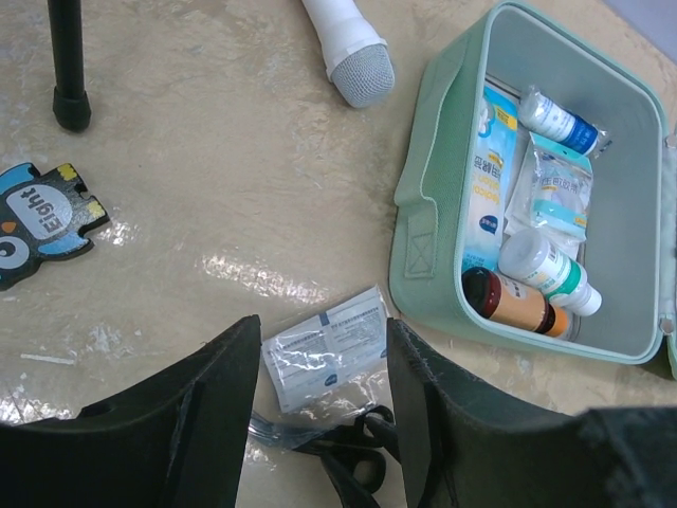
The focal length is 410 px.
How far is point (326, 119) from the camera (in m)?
0.32
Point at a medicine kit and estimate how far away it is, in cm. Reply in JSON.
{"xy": [515, 48], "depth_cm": 34.9}
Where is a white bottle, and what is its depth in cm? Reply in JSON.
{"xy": [530, 259], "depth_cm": 34.0}
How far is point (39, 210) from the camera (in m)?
0.22
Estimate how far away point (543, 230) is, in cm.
37.1
